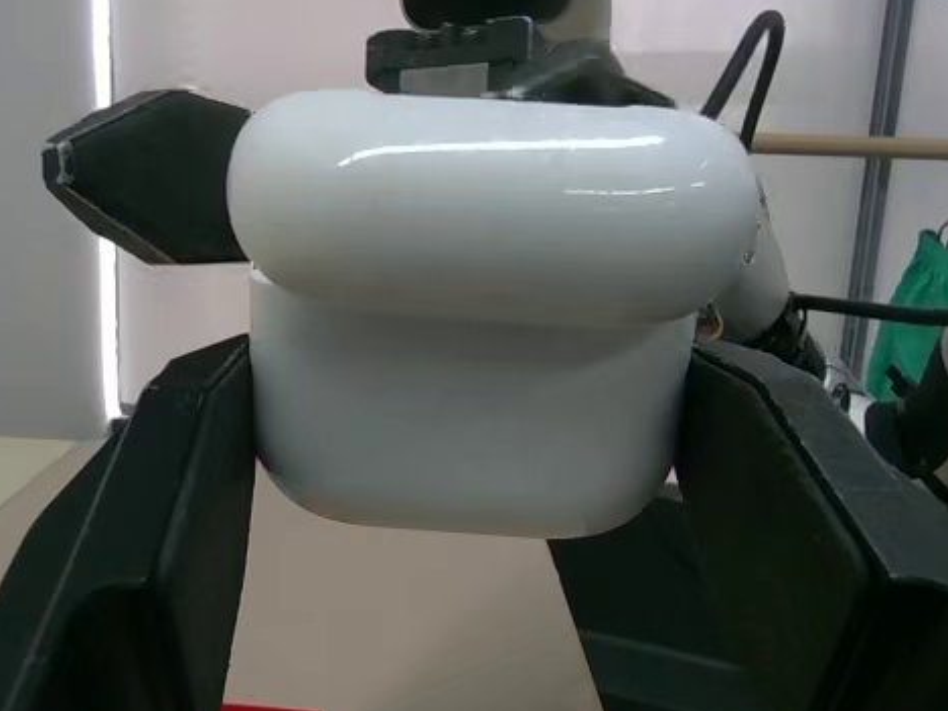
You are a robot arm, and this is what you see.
> Ignore everything else; how wide is the white case near <485, 331>? Tell me briefly.
Just about 1.9 inches.
> What's the depth to the white case near <485, 331>? Tell me briefly.
Maybe 3.4 inches.
